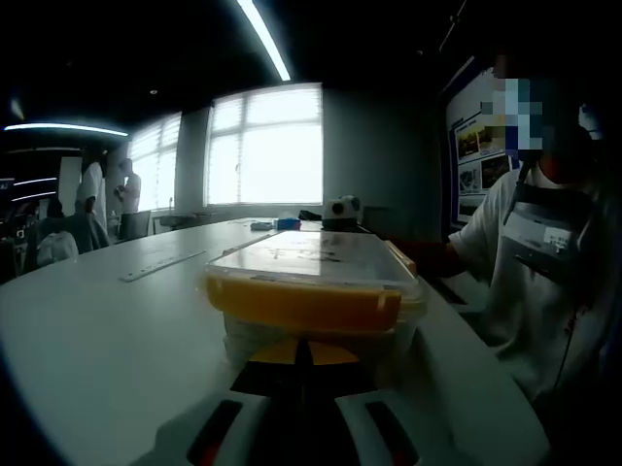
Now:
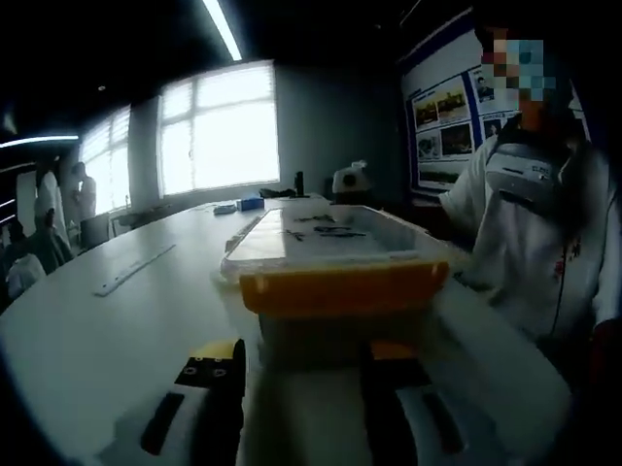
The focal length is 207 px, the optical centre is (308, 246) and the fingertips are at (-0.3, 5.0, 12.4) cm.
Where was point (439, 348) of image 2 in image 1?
[409, 382]
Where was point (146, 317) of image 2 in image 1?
[161, 307]
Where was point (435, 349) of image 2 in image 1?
[404, 383]
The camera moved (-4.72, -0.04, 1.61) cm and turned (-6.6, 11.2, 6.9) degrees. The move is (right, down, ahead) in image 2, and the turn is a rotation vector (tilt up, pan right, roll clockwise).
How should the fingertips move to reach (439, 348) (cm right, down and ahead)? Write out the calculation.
In image 1: (409, 382)
Lens distortion: too large to triangulate
Depth by eye ≈ 14.0 cm
Right of the camera ≈ 11.7 cm
Down from the camera ≈ 9.1 cm
From the fingertips = (right, down, depth) - fingertips = (11.7, 9.1, 14.0) - (-0.3, 5.0, 12.4) = (12.0, 4.1, 1.6) cm
Is that point where the fingertips would close? no
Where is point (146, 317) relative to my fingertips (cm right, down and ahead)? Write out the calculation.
In image 1: (161, 307)
Lens distortion: too large to triangulate
Depth by eye ≈ 19.0 cm
Right of the camera ≈ -20.6 cm
Down from the camera ≈ 9.1 cm
From the fingertips = (right, down, depth) - fingertips = (-20.6, 9.1, 19.0) - (-0.3, 5.0, 12.4) = (-20.3, 4.1, 6.6) cm
Is that point where the fingertips would close? no
